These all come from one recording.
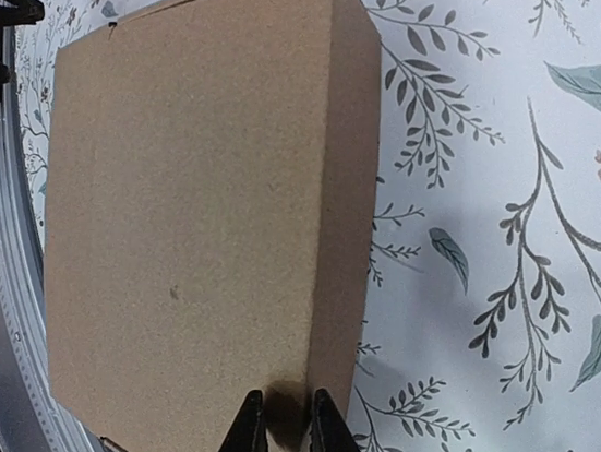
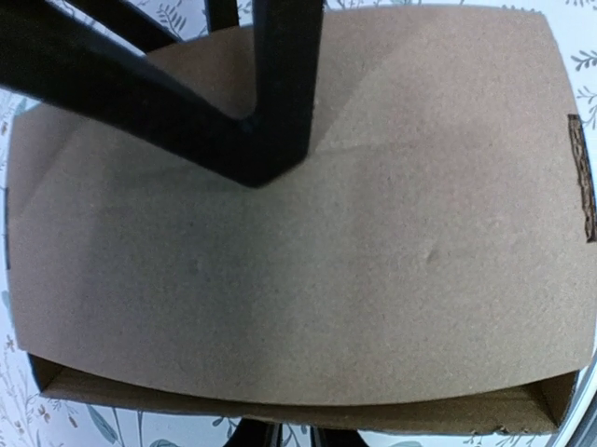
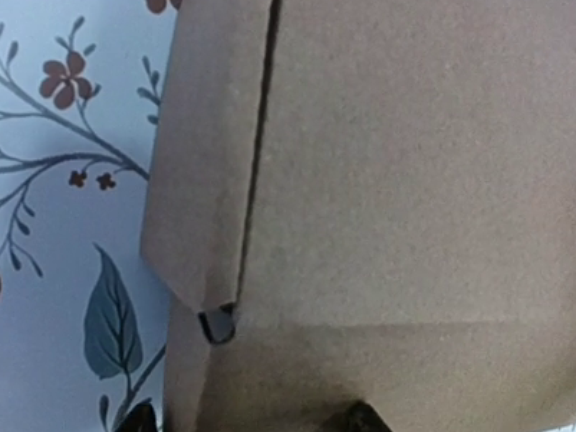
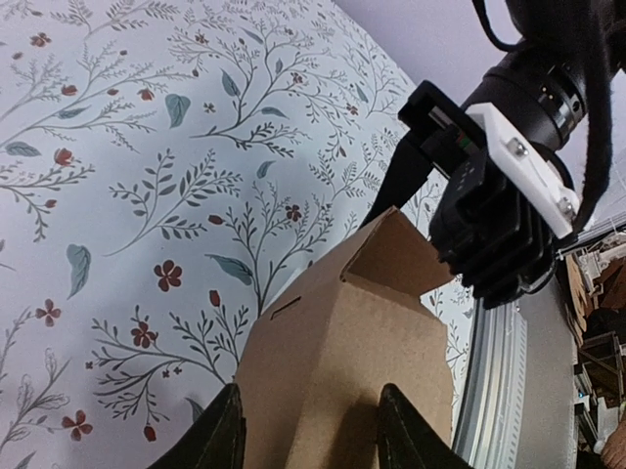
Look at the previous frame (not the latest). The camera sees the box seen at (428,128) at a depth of 3.4 inches.
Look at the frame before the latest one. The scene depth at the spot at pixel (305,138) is 3.0 inches.
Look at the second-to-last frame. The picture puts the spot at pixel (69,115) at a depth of 4.0 inches.
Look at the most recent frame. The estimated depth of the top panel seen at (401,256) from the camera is 6.4 inches.
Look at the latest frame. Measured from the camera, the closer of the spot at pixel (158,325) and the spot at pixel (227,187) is the spot at pixel (158,325).
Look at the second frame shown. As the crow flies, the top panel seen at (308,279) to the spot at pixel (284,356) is 0.6 inches.
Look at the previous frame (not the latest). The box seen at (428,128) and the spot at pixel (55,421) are 4.2 inches apart.
